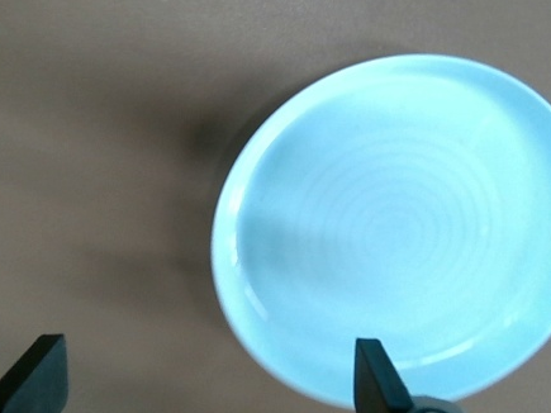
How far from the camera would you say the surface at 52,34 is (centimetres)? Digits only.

21.4

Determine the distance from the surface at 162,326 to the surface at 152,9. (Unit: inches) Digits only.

6.4

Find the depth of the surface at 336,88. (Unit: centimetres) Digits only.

22.6

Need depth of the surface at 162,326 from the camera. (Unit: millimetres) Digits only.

267

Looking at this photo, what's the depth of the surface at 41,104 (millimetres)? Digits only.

224

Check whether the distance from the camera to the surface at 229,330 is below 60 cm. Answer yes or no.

Yes

